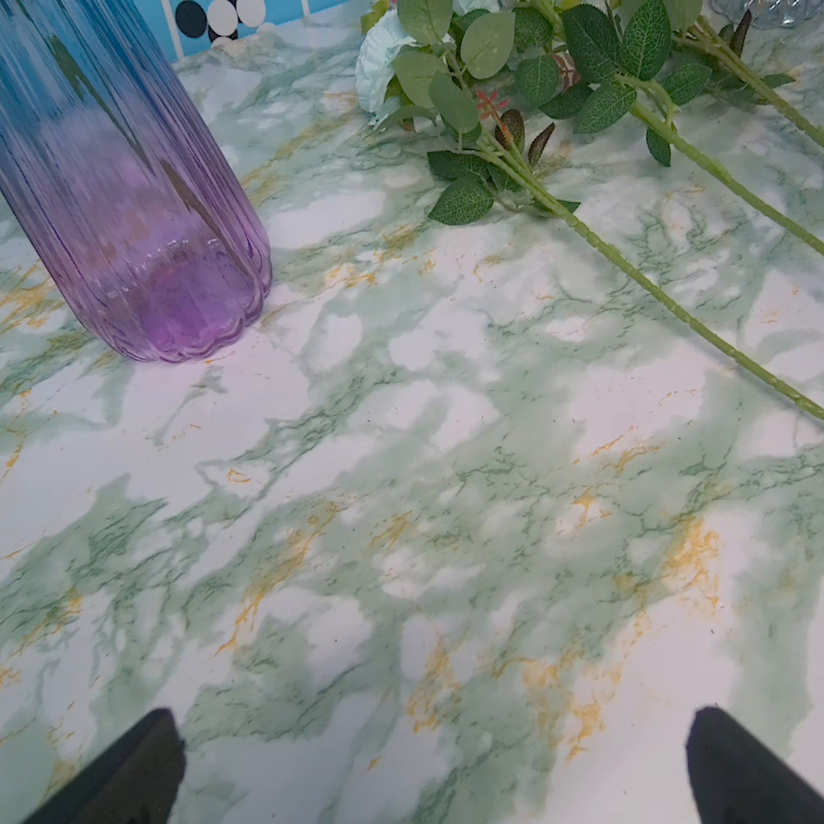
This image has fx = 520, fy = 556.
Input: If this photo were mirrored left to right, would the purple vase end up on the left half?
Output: no
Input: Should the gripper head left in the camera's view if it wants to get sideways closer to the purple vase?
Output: yes
